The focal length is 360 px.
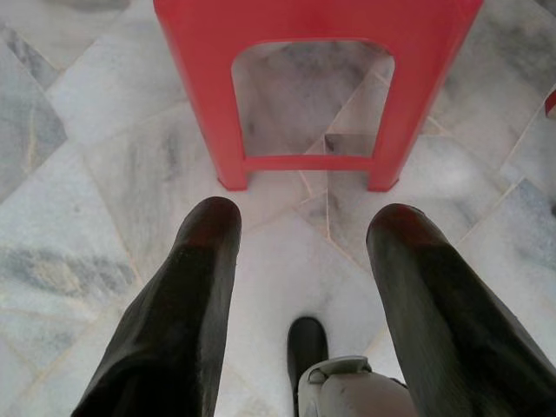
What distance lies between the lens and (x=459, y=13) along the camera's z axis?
0.28m

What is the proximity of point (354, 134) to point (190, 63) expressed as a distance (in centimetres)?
44.8

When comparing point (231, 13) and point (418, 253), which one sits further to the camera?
point (231, 13)

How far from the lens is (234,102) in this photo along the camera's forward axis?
0.40 m

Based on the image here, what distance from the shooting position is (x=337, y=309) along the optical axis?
0.64 meters

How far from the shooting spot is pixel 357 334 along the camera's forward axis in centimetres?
62.8

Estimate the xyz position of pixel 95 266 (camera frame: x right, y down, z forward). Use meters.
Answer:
(-0.360, 0.109, 0.688)

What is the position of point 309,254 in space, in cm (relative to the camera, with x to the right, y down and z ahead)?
(5.5, 8.4, 66.3)

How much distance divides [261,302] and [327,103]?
1.362 ft

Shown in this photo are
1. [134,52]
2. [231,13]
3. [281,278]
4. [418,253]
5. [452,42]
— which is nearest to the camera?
[418,253]

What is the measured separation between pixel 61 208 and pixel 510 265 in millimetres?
875

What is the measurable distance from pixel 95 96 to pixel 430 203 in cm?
73.5

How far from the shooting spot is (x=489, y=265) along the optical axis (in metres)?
0.65

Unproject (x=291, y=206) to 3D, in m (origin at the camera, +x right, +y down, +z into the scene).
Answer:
(0.022, -0.007, 0.685)

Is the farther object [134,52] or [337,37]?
[134,52]

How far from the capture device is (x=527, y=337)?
6.3 centimetres

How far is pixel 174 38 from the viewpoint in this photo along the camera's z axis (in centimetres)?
29.7

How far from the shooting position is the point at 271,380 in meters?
0.62

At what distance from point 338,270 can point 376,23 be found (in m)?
0.46

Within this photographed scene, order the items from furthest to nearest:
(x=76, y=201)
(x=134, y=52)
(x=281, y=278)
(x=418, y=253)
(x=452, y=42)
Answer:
1. (x=134, y=52)
2. (x=76, y=201)
3. (x=281, y=278)
4. (x=452, y=42)
5. (x=418, y=253)

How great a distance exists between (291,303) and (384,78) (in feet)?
1.60

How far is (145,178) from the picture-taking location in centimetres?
71.8
